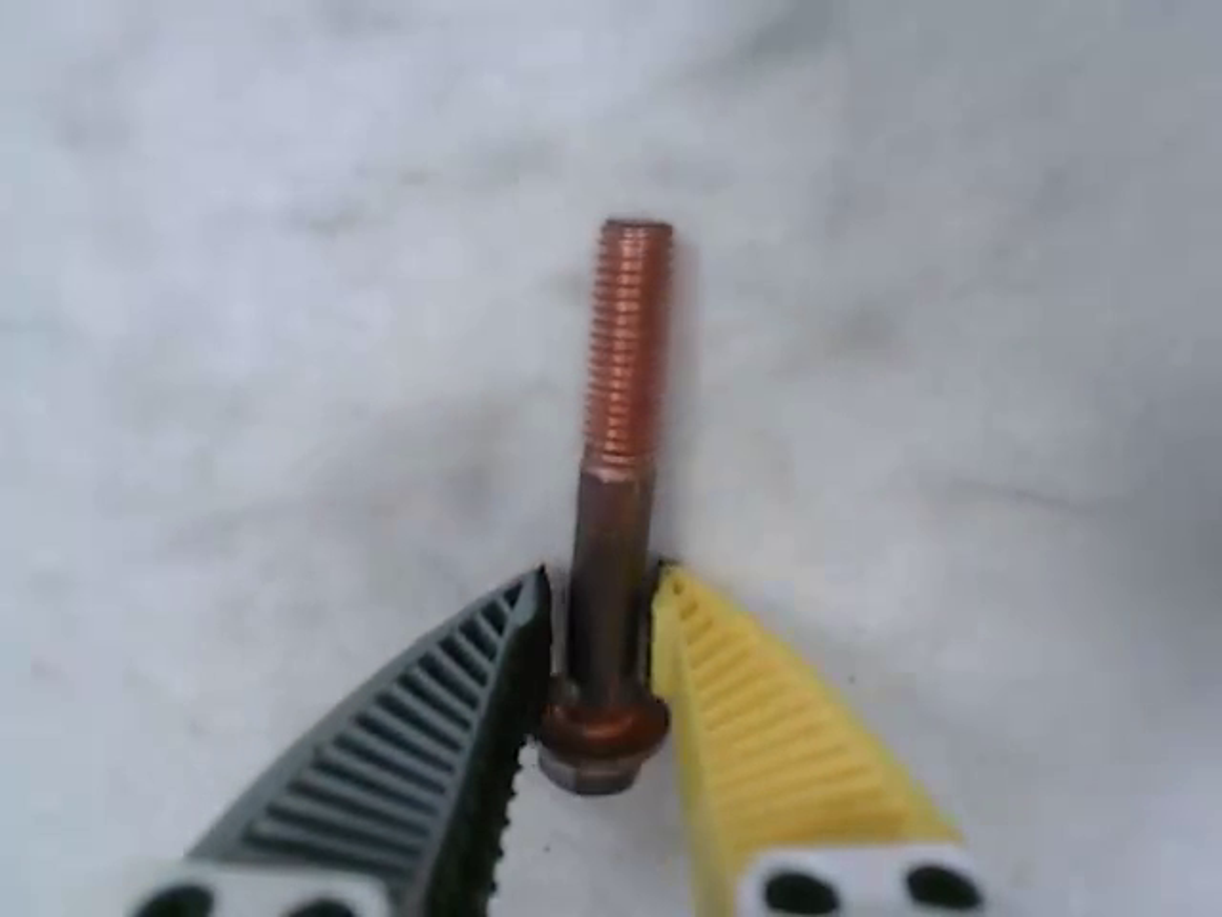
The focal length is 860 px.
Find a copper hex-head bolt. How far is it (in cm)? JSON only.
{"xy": [604, 725], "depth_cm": 12.3}
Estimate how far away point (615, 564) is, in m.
0.120
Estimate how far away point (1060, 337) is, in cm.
10.9
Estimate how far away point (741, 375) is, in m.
0.116
